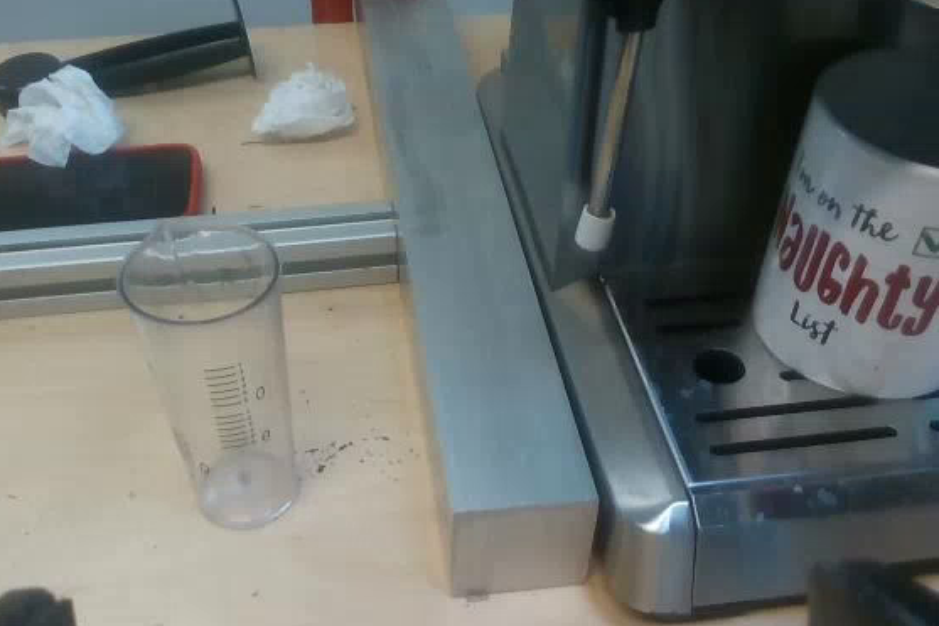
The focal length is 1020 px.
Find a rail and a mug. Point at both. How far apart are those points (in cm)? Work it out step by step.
Rail: pixel (61, 265), depth ≈ 46.4 cm
Mug: pixel (862, 235), depth ≈ 32.2 cm
Difference across the image ≈ 29.9 cm
Depth difference = 46.4 − 32.2 = 14.2 cm
Distance = √(difference across the image² + depth difference²) = √(29.9² + 14.2²) = 33.1 cm
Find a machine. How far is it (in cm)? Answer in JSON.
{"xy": [654, 522], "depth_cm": 33.5}
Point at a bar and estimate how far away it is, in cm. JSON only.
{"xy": [476, 321], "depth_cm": 40.4}
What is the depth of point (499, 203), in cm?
45.5
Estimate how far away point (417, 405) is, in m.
0.439
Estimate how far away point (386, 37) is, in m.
0.562
